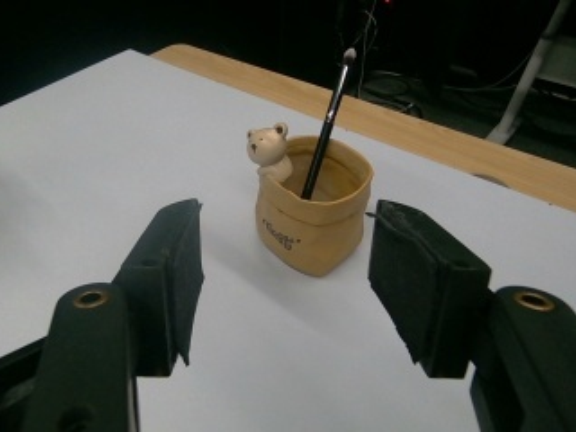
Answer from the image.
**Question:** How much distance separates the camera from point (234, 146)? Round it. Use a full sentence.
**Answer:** The distance from the camera to point (234, 146) is 42 cm.

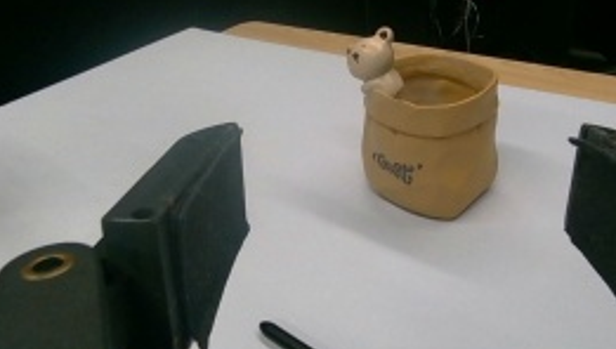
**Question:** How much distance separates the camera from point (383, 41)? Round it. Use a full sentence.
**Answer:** The distance from the camera to point (383, 41) is 28 cm.

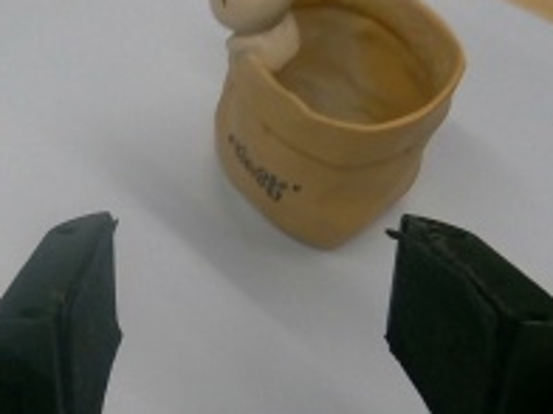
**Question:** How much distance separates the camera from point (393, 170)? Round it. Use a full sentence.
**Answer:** The distance from the camera to point (393, 170) is 22 cm.

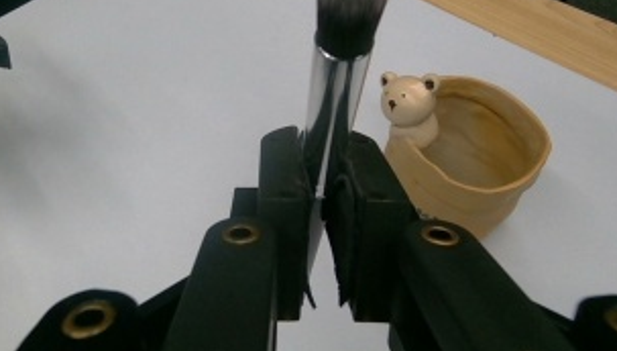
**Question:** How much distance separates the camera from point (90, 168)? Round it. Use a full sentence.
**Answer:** The distance from the camera to point (90, 168) is 33 cm.

